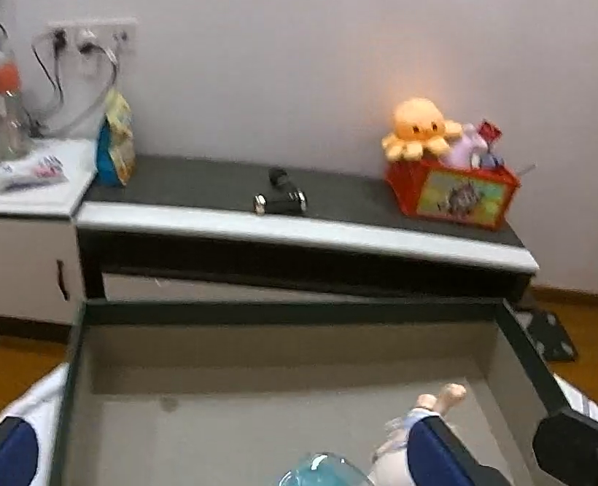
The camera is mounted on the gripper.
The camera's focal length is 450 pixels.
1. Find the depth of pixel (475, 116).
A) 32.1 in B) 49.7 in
B
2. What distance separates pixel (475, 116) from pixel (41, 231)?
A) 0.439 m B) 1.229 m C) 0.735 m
B
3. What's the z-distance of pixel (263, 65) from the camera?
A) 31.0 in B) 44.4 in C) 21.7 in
B
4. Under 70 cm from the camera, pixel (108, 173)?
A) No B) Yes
A
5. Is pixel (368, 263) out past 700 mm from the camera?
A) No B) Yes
B
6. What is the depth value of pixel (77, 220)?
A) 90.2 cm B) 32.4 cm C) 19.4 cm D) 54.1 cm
A
